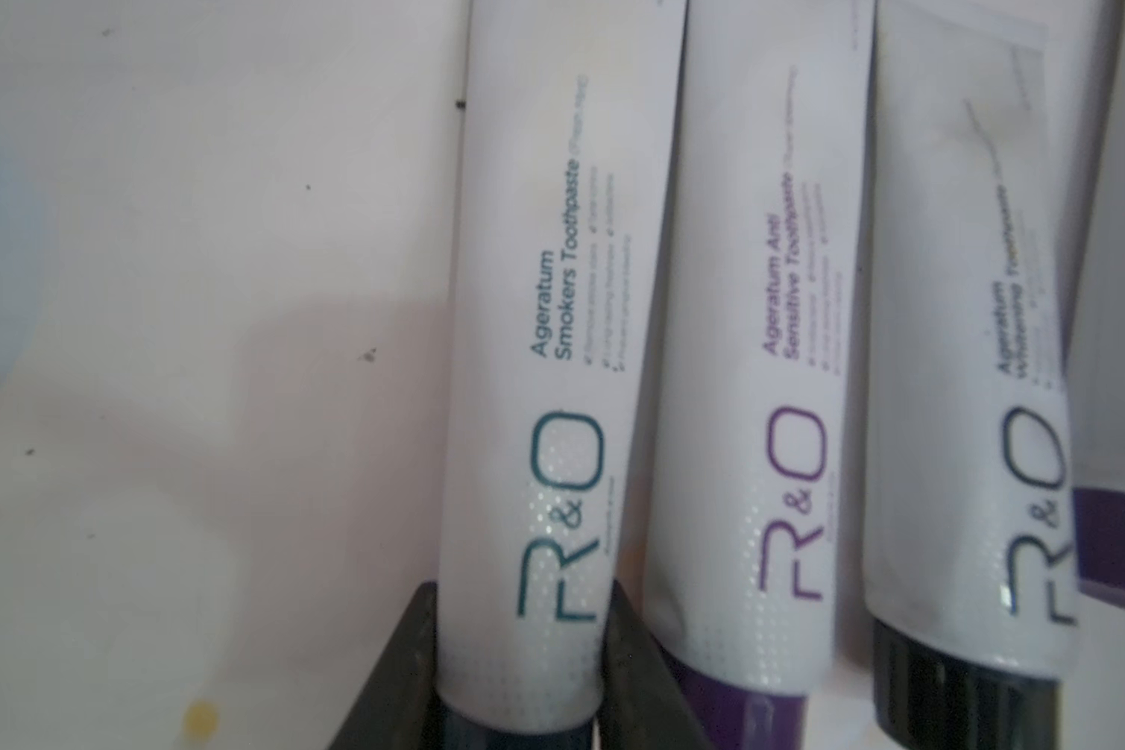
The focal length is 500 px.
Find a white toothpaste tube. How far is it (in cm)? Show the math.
Location: (739, 605)
Edges: (664, 343), (848, 355)
Size in the image = √((848 - 664)² + (355 - 343)²) = 184 px
True size ≈ 3.4 cm
Depth = focal length × true size / size in the image = 500 × 3.4 / 184 = 9.2 cm
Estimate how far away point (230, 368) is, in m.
0.10
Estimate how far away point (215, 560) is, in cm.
9.3
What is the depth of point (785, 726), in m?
0.08
